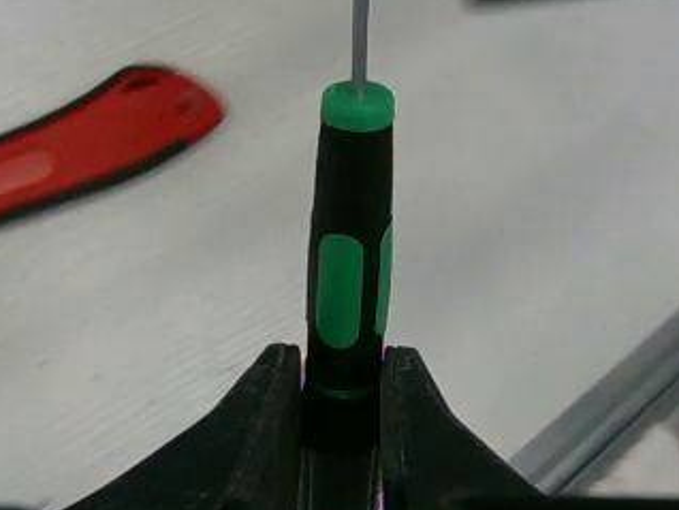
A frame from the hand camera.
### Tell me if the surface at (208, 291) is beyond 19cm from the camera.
Yes.

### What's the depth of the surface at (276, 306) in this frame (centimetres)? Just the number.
36.4

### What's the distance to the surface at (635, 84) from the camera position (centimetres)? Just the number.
47.2

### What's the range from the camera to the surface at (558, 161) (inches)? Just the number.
17.4

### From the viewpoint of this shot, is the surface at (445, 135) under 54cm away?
Yes.

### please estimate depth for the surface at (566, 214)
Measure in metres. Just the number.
0.439

